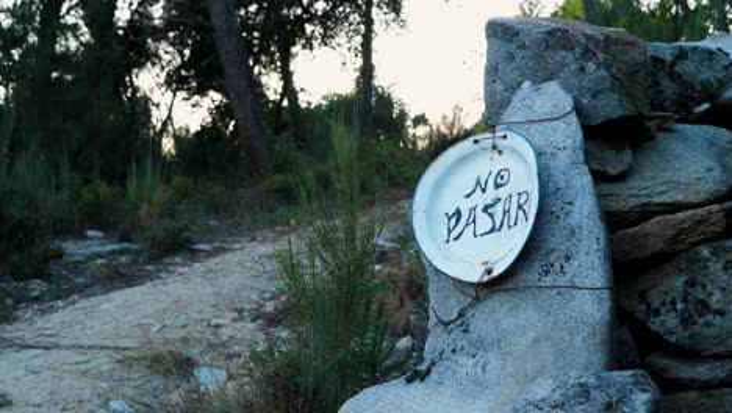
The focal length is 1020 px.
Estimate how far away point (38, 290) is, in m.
7.05
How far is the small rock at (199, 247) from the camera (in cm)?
811.7
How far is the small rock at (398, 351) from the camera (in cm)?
505.9
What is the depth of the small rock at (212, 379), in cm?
473.0
